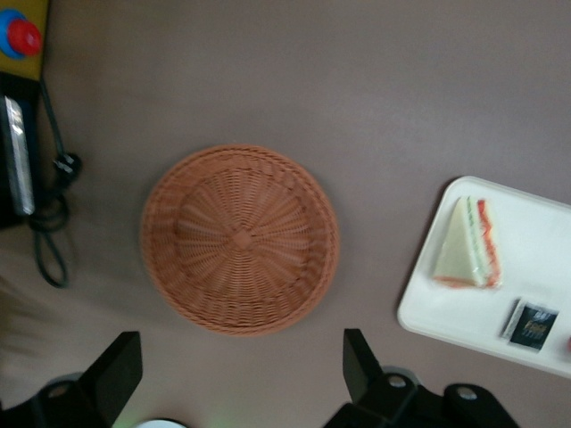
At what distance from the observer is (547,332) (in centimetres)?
56.0

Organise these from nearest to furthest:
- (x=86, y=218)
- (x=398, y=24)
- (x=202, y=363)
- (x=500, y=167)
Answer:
1. (x=398, y=24)
2. (x=500, y=167)
3. (x=86, y=218)
4. (x=202, y=363)

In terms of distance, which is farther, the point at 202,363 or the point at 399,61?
the point at 202,363

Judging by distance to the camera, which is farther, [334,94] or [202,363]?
[202,363]

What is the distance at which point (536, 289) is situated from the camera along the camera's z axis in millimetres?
565

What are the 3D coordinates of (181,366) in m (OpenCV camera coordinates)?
(-0.192, 0.267, 0.619)

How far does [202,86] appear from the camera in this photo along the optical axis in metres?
0.520

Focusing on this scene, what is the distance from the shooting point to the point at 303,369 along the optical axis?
24.03 inches

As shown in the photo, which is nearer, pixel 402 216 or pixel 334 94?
pixel 334 94

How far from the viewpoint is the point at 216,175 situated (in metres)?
0.528

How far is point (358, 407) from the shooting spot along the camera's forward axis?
8.7cm

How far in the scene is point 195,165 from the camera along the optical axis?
49.8 cm

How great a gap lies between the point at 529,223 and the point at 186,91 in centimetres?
57.3

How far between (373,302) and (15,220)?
58.8cm

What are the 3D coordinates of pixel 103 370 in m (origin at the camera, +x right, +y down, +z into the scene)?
(-0.059, 0.049, 0.111)

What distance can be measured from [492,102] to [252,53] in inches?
14.30

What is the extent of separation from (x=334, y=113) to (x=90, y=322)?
0.548m

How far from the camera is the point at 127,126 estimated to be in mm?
536

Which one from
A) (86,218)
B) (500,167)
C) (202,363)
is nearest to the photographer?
(500,167)

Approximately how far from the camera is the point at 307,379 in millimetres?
614

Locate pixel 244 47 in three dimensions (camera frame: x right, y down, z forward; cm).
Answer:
(-6.5, -25.2, 50.7)

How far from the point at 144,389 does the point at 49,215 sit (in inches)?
13.80
